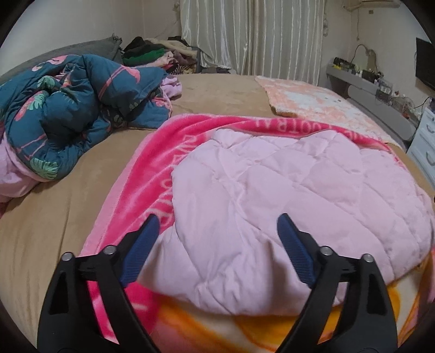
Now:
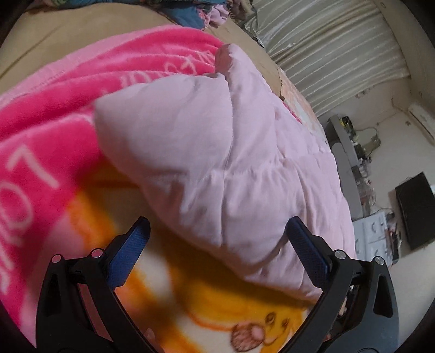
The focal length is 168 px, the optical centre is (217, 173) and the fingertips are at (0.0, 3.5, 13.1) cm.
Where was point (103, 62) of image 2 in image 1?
[122, 214]
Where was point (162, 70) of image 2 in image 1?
[164, 191]
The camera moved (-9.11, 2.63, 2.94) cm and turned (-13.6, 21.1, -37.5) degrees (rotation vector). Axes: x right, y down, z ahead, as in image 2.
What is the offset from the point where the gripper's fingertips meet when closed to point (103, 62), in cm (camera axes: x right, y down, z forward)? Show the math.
In image 1: (122, 214)
Lens distortion: too large to triangulate
Estimated depth ≈ 15.1 cm
Right of the camera ≈ -15.4 cm
Down from the camera ≈ -15.2 cm
Offset = (right, down, depth) - fingertips = (-15.4, -15.2, 15.1) - (0.0, 3.5, 13.1) = (-15.4, -18.7, 2.0) cm
Would closing now pinch that exact spot? no
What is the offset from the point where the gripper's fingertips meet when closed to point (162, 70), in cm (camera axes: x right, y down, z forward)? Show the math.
In image 1: (164, 191)
Lens distortion: too large to triangulate
Estimated depth ≈ 20.7 cm
Right of the camera ≈ -8.1 cm
Down from the camera ≈ -15.3 cm
Offset = (right, down, depth) - fingertips = (-8.1, -15.3, 20.7) - (0.0, 3.5, 13.1) = (-8.1, -18.8, 7.6) cm
Would closing now pinch that exact spot? no
